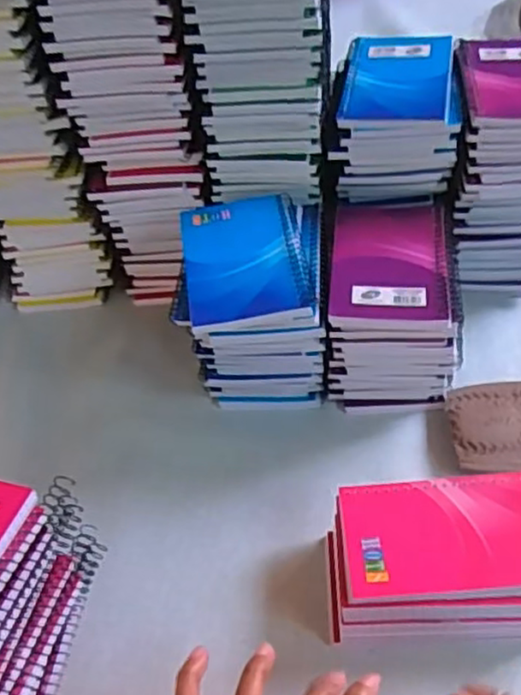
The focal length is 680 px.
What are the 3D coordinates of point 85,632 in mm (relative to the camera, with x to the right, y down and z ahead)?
(-113, 184, 428)

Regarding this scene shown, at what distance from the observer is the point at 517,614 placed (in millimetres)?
383

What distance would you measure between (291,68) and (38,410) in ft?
1.087

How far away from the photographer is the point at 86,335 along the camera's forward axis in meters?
0.648

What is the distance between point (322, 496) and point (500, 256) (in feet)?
0.927

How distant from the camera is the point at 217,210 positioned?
1.786ft

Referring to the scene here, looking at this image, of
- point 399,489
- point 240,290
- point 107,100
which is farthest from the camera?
point 107,100

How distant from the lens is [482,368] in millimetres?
566

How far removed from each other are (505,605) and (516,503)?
0.065 m

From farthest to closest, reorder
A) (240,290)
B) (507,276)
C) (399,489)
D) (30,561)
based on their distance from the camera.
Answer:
1. (507,276)
2. (240,290)
3. (399,489)
4. (30,561)

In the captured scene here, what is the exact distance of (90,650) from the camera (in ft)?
1.374

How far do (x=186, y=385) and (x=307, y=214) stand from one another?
6.85 inches

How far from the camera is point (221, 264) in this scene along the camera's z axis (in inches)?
19.70

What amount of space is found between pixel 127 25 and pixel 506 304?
381 mm

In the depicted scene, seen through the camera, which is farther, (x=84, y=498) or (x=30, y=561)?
(x=84, y=498)

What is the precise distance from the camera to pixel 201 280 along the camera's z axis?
1.610 ft

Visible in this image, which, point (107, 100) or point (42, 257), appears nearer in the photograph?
point (107, 100)

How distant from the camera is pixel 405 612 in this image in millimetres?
388

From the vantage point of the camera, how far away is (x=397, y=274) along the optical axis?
489mm

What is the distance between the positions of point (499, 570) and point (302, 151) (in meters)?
0.340

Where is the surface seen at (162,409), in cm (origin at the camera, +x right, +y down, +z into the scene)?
(-8.2, 5.3, 57.0)

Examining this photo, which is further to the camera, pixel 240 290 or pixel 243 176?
pixel 243 176

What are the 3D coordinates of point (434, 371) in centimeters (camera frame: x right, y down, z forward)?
(13.0, 1.9, 50.7)
